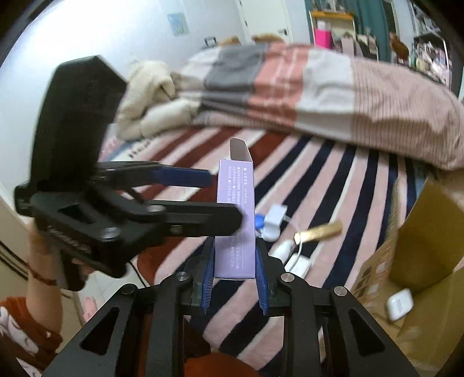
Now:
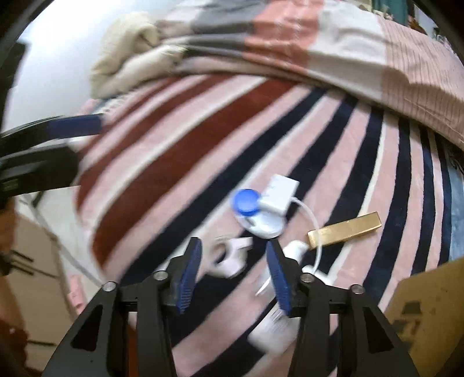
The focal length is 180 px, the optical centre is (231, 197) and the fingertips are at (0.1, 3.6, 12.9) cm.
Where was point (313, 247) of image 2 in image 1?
[297, 244]
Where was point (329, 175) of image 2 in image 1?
[308, 201]
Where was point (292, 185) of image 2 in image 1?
[283, 209]
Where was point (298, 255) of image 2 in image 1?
[287, 249]
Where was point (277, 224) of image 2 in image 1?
[276, 232]
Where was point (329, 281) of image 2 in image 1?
[309, 264]
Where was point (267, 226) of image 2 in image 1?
[270, 234]
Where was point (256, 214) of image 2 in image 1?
[263, 227]
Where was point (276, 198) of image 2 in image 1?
[274, 217]
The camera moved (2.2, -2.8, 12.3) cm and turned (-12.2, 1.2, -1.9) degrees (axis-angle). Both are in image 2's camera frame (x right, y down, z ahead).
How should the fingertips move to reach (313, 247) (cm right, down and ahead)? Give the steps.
In image 1: (297, 244)
Lens distortion: significant, but it mostly cancels in the depth
With the camera's turn undone = (297, 244) rotated by (12.2, -1.2, 1.9) degrees = (290, 206)
Parallax in y = 206 - 247 = -41 px
Pixels from centre = 206 - 197 = 9 px
Depth = (focal length * move down - pixels from centre * move ahead) / parallax = (180 * (-2.8) - 9 * 12.3) / (-41) = (-504 - 110.7) / (-41) = -614.7 / (-41) = 15.0 cm
Right of the camera ~ 7.6 cm
Down from the camera ~ 4.6 cm
From the fingertips = (right, down, depth) - fingertips = (7.6, 4.6, 15.0) - (0.1, 3.6, 12.9) = (7.5, 1.0, 2.1) cm
Is that point where the fingertips would close? no
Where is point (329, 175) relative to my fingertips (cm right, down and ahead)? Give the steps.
In image 1: (308, 201)
Lens distortion: too large to triangulate
Depth ~ 19.2 cm
Right of the camera ~ 11.9 cm
Down from the camera ~ -2.7 cm
From the fingertips = (right, down, depth) - fingertips = (11.9, -2.7, 19.2) - (0.1, 3.6, 12.9) = (11.8, -6.3, 6.3) cm
Is that point where the fingertips would close? no
